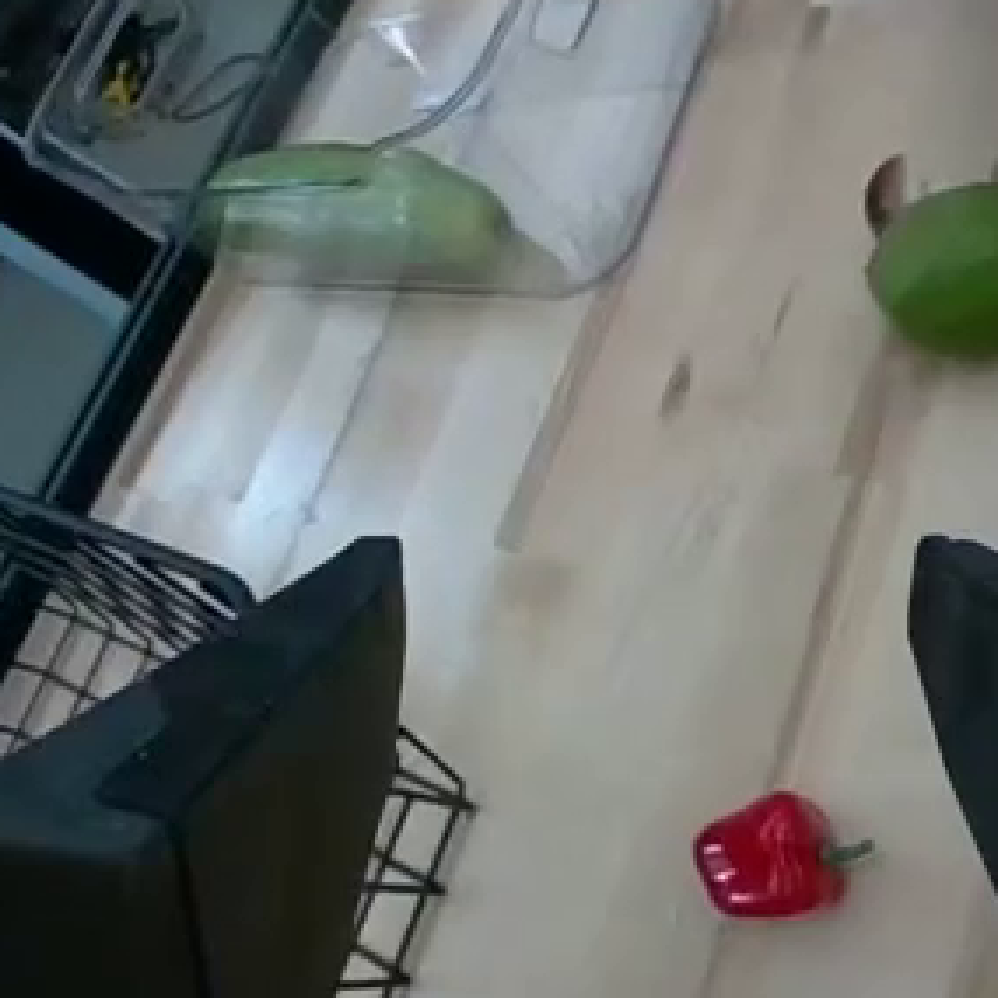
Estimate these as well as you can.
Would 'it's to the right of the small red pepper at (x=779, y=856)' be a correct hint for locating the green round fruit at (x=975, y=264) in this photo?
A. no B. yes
B
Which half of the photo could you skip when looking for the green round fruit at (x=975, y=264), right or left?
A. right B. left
B
